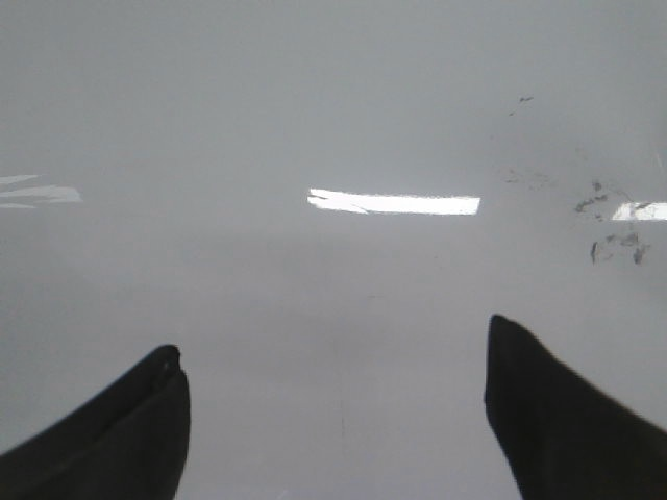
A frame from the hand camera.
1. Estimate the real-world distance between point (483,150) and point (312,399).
Roughly 21.8cm
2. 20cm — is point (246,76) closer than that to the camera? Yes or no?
No
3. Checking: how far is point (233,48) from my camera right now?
Roughly 37.6cm
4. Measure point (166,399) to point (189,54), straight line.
Roughly 33.0cm
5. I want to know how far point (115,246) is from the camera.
Roughly 38.5cm
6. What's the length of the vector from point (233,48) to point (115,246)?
Roughly 17.0cm
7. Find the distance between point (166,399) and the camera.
Roughly 10.1cm
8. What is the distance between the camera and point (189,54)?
Roughly 37.7cm
